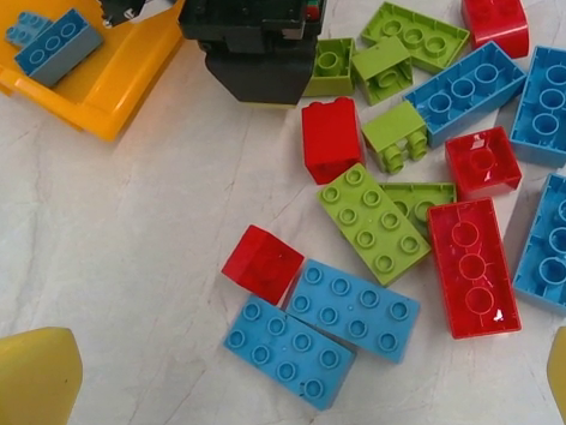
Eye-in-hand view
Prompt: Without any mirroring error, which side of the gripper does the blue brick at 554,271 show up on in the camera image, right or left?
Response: Right

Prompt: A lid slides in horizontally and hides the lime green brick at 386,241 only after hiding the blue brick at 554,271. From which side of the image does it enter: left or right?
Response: Right

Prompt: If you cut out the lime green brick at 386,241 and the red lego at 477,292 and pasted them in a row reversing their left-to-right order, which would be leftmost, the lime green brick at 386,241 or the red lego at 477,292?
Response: The red lego

